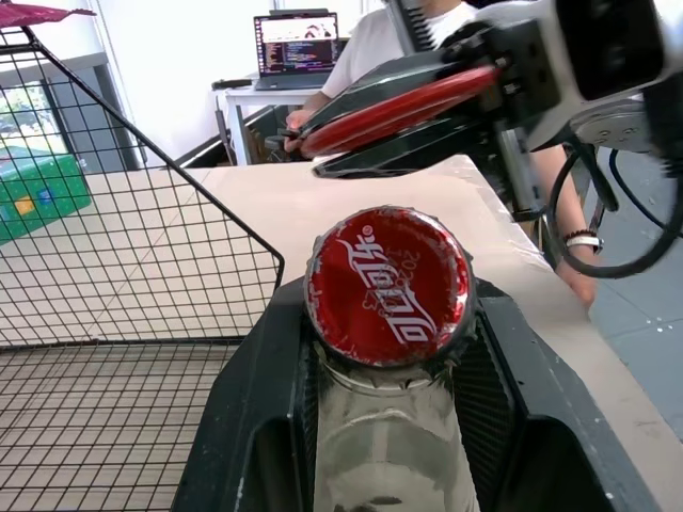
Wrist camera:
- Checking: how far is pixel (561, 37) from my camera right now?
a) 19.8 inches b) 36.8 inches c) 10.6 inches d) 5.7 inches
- d)
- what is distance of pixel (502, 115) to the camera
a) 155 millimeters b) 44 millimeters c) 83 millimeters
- a)
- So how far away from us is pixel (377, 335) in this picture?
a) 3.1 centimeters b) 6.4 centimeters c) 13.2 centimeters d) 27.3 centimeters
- b)
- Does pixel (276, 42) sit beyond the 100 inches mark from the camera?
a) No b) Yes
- a)
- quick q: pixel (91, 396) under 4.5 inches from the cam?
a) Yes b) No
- b)
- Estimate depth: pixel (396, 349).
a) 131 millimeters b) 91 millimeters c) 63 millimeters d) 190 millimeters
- c)
